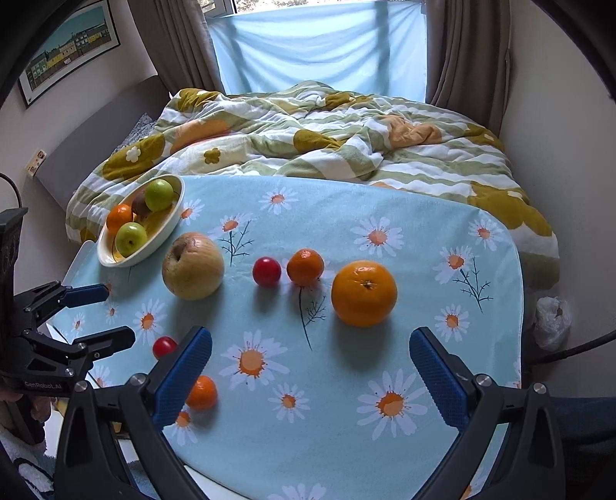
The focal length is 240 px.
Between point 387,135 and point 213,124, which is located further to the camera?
point 213,124

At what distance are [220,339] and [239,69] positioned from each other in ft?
5.545

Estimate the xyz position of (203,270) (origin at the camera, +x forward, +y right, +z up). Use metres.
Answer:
(0.210, -0.100, -0.007)

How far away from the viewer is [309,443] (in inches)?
6.26

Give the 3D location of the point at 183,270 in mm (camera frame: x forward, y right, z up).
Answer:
(203, -119, -7)

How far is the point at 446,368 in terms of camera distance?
0.075 metres

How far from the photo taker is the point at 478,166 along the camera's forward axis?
551 mm

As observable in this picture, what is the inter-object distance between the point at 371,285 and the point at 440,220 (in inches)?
6.42

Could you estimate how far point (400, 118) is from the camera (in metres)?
0.698

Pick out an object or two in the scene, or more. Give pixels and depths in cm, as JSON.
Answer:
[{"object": "flowered quilt", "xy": [308, 139], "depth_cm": 65.7}]

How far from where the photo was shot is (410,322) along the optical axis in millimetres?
208

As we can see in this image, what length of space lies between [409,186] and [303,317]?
0.453 meters

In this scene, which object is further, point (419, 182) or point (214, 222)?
point (419, 182)

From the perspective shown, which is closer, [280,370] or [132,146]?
[280,370]

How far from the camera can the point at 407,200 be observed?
0.293 metres

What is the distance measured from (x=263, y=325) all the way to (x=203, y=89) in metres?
1.646

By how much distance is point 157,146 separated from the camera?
0.749m

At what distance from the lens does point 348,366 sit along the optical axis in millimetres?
195
